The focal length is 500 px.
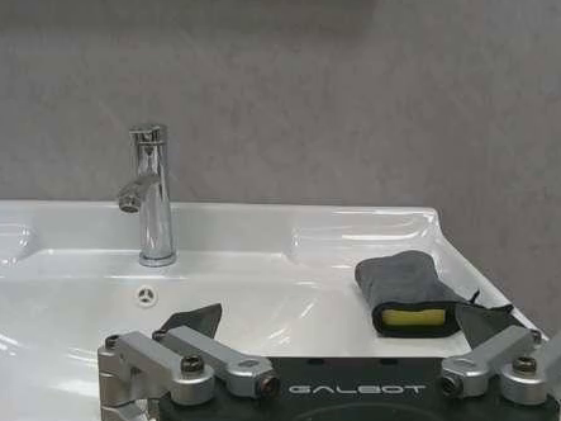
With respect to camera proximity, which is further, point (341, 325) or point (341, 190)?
point (341, 190)

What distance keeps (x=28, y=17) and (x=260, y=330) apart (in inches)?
20.95

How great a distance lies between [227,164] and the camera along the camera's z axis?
29.34 inches

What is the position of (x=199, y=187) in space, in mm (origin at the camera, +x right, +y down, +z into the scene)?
(-120, -35, 754)

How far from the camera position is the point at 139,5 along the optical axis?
695 mm

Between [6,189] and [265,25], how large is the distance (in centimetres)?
45.0

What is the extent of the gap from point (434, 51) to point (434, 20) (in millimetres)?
42

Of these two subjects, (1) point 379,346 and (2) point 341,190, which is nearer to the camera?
(1) point 379,346

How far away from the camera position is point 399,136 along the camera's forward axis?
28.86 inches

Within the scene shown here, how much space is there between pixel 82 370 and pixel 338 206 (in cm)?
41.0

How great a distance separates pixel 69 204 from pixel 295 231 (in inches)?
13.10

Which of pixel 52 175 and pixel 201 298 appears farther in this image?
pixel 52 175

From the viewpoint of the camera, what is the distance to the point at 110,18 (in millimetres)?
699

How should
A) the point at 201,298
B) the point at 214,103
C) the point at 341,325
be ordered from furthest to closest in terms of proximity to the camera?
the point at 214,103 → the point at 201,298 → the point at 341,325

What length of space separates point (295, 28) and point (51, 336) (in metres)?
0.522

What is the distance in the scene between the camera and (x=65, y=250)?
740mm

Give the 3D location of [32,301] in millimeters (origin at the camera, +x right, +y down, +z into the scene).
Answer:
(-315, 115, 654)

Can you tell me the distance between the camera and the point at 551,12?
0.689 metres

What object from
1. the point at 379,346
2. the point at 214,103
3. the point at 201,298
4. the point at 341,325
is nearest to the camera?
the point at 379,346

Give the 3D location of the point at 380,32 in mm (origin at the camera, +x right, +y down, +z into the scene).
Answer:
(144, -256, 699)

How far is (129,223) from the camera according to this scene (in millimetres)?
739

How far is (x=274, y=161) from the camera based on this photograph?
29.26 inches

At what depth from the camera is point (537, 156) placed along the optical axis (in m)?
0.738
